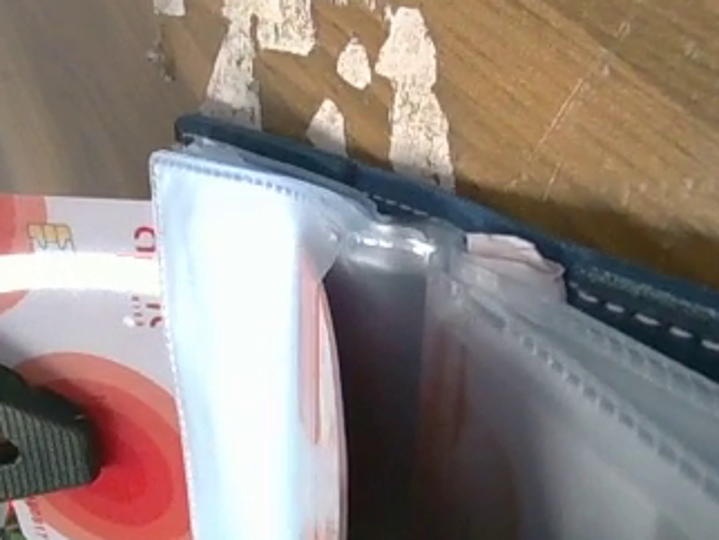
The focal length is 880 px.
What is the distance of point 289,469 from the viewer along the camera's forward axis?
13.0cm

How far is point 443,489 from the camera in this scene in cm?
10.1

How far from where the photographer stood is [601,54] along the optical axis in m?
0.074

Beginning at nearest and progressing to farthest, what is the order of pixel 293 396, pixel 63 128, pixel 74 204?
1. pixel 293 396
2. pixel 74 204
3. pixel 63 128

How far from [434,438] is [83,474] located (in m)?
0.095

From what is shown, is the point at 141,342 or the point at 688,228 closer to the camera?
the point at 688,228

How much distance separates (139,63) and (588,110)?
129 millimetres

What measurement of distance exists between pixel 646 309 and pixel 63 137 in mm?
222

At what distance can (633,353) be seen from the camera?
7.4 centimetres

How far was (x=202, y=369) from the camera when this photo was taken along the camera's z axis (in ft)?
0.474

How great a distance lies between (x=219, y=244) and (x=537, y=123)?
0.210 ft

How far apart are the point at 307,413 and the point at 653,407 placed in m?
0.061

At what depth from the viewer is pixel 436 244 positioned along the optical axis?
0.307 ft

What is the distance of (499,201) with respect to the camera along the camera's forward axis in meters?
0.088

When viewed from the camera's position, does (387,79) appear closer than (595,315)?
No

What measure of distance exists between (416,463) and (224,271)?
46 millimetres

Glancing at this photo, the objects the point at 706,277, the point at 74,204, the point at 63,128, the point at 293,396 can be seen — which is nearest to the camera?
the point at 706,277

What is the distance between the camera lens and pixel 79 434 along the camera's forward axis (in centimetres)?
16.5

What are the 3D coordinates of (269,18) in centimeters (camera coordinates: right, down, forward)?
(-1.3, -3.6, 12.6)

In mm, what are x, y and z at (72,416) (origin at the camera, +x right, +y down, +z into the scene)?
(-55, 28, 166)

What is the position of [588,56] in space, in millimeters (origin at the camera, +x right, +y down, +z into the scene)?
(19, -18, 75)

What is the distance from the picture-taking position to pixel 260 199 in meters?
0.122

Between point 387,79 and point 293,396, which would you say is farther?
point 293,396
